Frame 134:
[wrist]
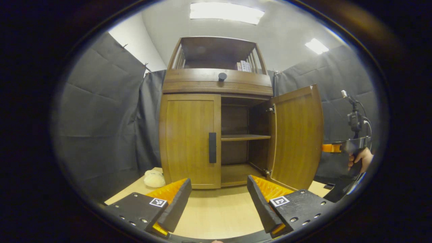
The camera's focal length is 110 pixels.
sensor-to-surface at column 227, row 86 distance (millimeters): 497
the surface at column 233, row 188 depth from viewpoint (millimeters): 505
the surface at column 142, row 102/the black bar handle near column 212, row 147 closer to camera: black bar handle near column 212, row 147
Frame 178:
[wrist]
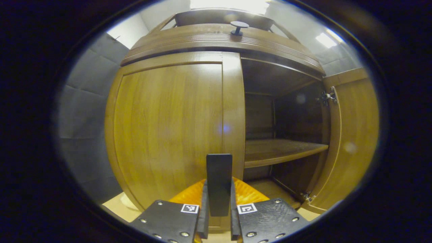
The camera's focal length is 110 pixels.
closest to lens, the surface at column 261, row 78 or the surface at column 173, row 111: surface at column 173, row 111
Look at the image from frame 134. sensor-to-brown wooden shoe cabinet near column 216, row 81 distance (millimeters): 494
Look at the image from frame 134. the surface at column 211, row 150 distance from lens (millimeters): 461
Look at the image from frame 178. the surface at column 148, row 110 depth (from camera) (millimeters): 149
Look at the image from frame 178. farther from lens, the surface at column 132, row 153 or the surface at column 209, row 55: surface at column 209, row 55
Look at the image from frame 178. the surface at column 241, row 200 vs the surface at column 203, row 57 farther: surface at column 203, row 57
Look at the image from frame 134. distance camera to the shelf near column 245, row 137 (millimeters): 505
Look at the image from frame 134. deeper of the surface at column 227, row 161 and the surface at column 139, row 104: surface at column 139, row 104
